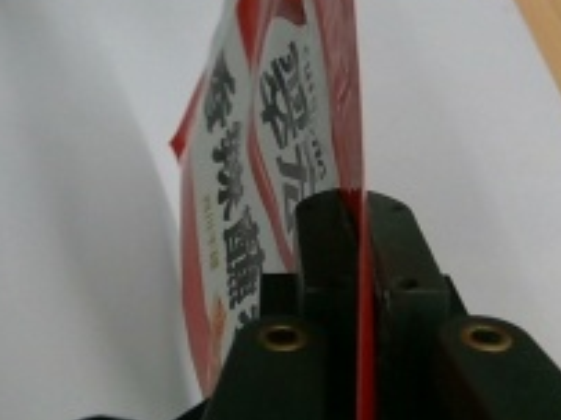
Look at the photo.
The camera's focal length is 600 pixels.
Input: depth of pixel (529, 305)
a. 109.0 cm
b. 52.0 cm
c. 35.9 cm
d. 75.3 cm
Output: c
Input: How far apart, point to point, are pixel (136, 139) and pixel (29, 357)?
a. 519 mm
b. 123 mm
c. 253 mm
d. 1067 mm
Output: b
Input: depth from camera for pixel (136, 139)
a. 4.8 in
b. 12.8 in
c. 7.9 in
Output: b
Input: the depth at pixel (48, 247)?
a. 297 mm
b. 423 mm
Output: a
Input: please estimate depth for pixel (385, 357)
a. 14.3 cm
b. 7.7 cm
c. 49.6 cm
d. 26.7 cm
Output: b
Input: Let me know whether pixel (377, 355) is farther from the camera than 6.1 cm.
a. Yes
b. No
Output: a
